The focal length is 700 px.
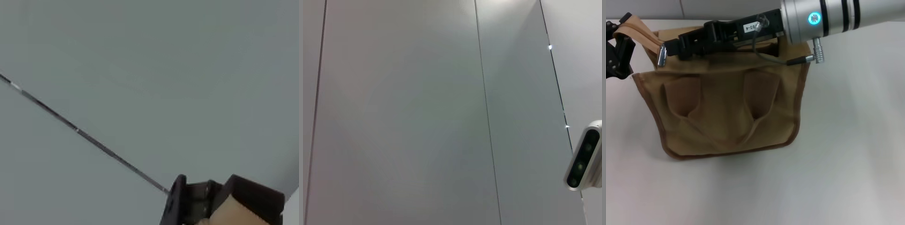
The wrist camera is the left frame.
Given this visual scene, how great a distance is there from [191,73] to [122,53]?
7.1 cm

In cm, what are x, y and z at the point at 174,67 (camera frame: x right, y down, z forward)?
(2.5, -4.4, 68.1)

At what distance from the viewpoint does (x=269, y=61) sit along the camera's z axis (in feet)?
2.275

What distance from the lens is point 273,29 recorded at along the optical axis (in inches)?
26.96

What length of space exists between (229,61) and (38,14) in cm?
19.1

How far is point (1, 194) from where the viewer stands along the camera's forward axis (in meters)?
0.679

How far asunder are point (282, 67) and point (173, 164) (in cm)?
14.5

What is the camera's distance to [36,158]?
26.70 inches

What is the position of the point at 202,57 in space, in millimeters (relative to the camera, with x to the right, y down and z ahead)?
(52, -54, 682)

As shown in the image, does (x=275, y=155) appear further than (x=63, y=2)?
Yes

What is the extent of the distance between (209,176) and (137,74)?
0.435ft

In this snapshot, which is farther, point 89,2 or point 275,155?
point 275,155

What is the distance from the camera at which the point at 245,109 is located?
2.311ft

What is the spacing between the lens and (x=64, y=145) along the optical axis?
0.681 metres

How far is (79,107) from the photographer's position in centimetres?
67.5

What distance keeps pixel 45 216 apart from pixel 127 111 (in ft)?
0.433

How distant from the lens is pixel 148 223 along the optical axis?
0.718 meters

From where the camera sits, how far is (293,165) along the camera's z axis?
2.389ft

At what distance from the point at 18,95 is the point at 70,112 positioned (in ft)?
0.176

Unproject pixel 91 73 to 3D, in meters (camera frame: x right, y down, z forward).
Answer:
(-0.055, -0.038, 0.668)
